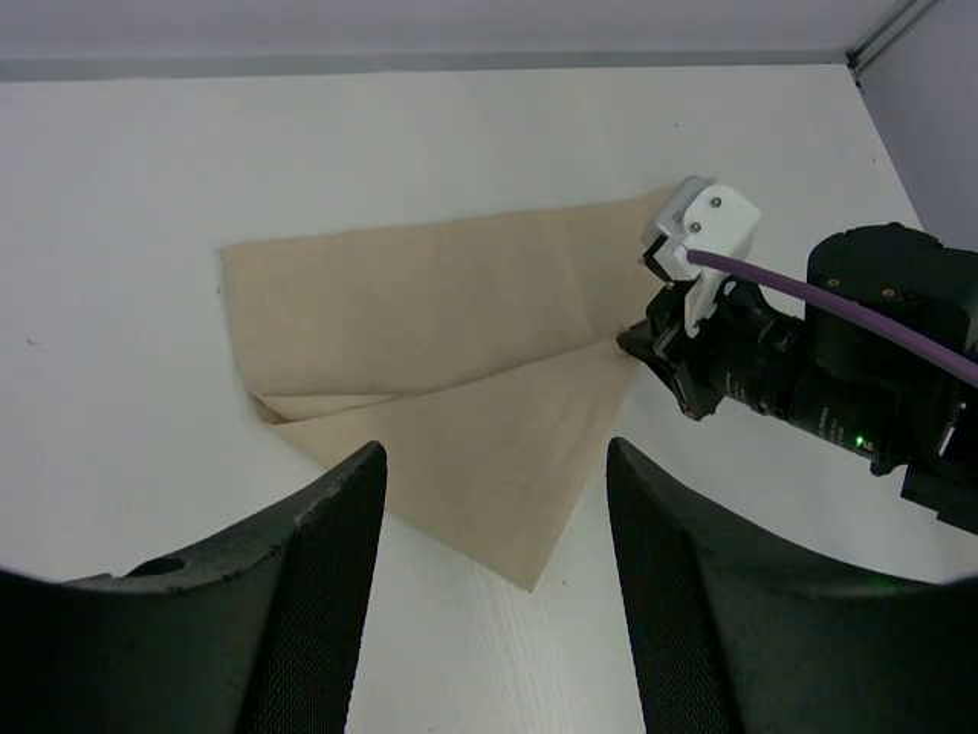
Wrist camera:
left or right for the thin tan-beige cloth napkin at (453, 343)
left
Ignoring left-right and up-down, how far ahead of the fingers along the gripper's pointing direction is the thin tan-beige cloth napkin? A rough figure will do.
10 in
